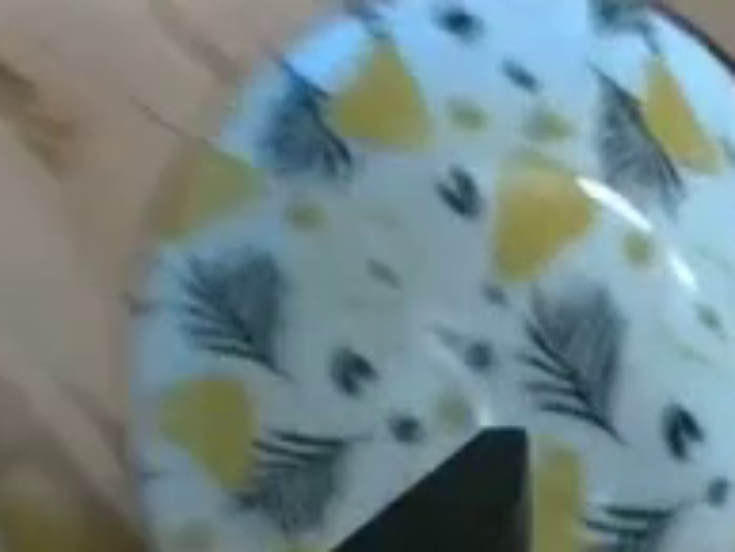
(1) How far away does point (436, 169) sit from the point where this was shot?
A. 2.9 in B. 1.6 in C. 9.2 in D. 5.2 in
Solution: C.
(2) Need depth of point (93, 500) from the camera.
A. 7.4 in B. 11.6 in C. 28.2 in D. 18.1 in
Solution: B.
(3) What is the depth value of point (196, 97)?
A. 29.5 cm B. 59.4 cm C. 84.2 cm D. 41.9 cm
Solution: A.
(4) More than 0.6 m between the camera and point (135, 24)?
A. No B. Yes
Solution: A.
